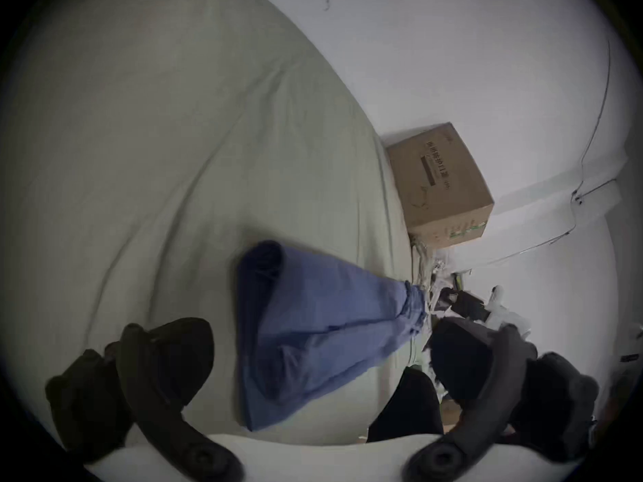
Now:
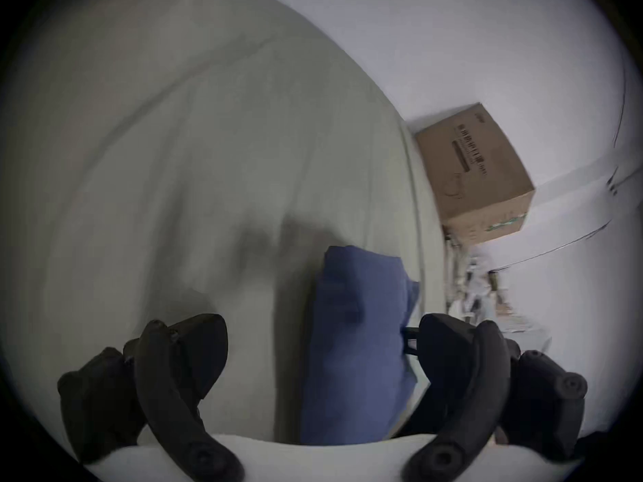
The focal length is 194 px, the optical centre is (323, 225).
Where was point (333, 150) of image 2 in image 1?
[334, 180]
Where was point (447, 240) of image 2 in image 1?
[413, 245]
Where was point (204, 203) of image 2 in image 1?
[274, 230]
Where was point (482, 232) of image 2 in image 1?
[445, 238]
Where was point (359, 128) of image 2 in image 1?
[348, 156]
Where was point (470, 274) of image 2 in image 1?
[434, 275]
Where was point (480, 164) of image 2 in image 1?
[445, 179]
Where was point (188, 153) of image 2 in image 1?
[257, 192]
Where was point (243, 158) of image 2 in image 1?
[288, 195]
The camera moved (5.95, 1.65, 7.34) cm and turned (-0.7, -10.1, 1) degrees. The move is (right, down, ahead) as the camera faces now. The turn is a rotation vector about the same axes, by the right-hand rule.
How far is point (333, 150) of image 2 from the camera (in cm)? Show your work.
In image 1: (334, 180)
Lens distortion: small
Without the rotation = (334, 180) rotated by (0.7, 10.1, -1) degrees = (368, 176)
Shift in x = 368 − 333 = 35 px
Pixels from centre = 368 − 323 = 45 px
Depth = (focal length × move right − pixels from centre × move ahead) / shift = (194 × 5.95 − 45 × 7.34) / 35 = (1154.3 − 330.3) / 35 = 824 / 35 = 23.5 cm
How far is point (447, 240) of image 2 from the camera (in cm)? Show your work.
In image 1: (413, 245)
Lens distortion: too large to triangulate
Depth ≈ 73.0 cm
